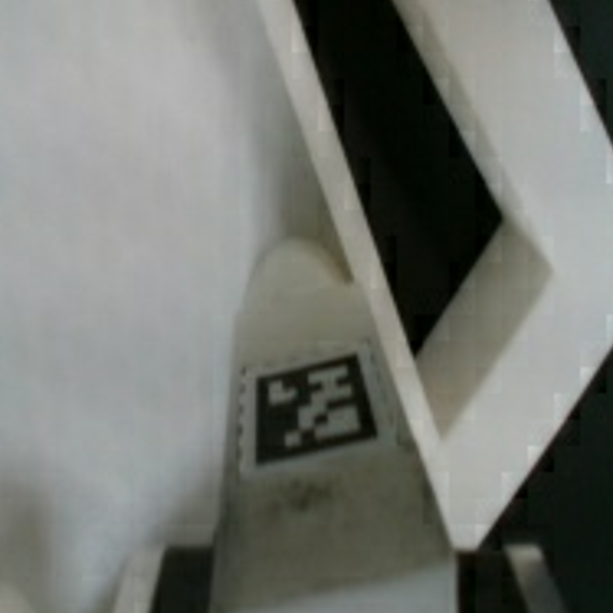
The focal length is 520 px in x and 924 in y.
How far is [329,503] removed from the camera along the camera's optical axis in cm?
7.7

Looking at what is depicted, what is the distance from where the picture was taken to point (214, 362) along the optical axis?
6.05 inches

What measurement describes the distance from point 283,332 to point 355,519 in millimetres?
41

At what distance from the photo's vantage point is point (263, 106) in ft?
0.462

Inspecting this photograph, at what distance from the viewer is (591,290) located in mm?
129

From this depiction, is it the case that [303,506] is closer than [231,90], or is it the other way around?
[303,506]

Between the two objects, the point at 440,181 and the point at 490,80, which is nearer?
the point at 490,80

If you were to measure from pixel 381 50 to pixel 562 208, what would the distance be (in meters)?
0.051

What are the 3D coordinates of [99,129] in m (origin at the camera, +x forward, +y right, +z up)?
(0.139, -0.056, 0.027)

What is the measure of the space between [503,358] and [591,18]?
61mm

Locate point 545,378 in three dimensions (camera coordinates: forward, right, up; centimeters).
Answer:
(13.2, 6.0, -1.0)

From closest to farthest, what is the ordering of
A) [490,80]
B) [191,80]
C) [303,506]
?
[303,506] → [490,80] → [191,80]

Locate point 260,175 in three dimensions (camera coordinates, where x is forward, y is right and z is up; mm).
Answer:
(144, -13, 21)

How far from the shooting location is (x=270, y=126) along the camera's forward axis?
0.466 ft

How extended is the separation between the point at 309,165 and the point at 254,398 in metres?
0.059

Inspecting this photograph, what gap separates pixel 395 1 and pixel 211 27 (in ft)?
0.159

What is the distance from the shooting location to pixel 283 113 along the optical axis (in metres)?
0.142

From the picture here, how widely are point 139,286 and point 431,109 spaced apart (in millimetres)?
87

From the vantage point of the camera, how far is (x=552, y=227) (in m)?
0.125

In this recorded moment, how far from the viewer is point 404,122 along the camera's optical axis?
0.145 m

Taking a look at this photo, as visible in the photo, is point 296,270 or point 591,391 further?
point 591,391

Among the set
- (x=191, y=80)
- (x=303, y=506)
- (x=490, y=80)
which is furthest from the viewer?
(x=191, y=80)

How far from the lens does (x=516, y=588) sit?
0.077 meters
